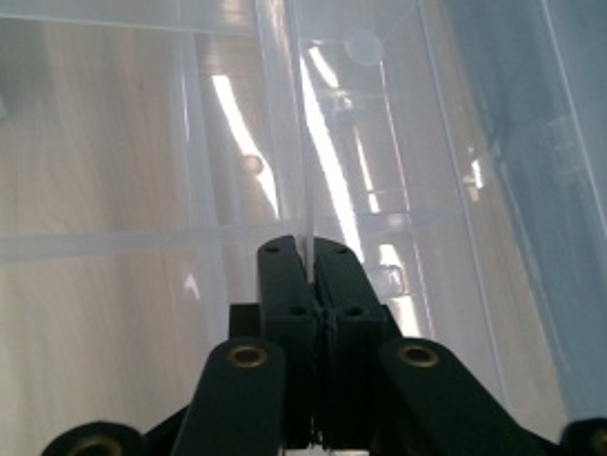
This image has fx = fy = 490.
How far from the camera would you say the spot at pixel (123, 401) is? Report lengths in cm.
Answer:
Roughly 25cm.
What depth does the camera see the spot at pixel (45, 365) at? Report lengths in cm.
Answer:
Roughly 24cm.
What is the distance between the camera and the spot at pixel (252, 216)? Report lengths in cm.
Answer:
Depth: 29cm.
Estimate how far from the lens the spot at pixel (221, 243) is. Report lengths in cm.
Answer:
Depth: 28cm.
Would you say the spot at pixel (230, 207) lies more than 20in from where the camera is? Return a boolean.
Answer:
False
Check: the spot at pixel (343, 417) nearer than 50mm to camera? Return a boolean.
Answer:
False
